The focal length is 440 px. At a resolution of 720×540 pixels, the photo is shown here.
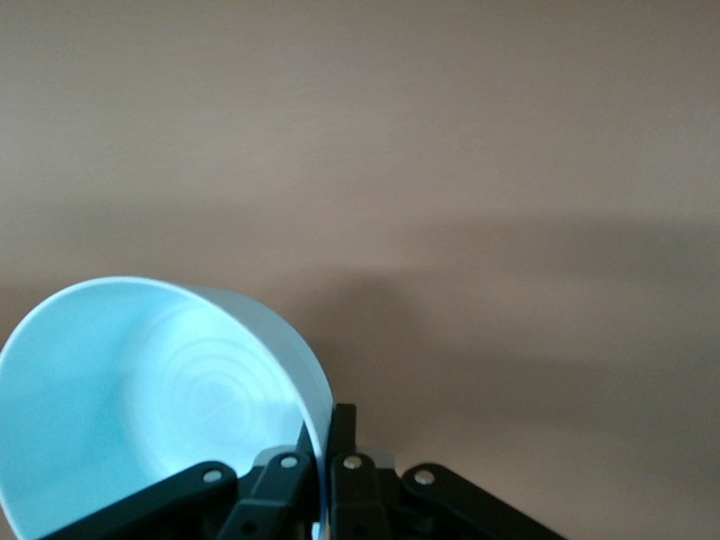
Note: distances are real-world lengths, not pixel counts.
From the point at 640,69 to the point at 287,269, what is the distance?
0.20 meters

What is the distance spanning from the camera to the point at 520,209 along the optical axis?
22.0 centimetres

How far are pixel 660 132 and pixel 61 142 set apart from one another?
1.096 feet

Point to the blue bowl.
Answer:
[145,406]

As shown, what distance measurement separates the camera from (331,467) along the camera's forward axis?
0.12 metres

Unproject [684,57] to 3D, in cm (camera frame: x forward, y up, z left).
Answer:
(19.7, 9.8, -14.7)

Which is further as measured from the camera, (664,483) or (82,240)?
(82,240)

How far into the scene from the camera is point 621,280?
0.715 ft

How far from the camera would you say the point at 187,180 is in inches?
10.05

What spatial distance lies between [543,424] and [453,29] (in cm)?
21.3

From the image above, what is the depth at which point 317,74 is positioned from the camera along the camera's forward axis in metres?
0.23

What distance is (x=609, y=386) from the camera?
0.751ft

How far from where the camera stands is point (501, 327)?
233 mm

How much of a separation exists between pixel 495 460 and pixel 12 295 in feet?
1.09

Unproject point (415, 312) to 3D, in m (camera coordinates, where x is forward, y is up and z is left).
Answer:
(0.241, -0.022, -0.029)

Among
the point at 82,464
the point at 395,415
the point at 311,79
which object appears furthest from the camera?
the point at 395,415

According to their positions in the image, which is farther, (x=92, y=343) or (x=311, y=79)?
(x=311, y=79)

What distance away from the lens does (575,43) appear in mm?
205
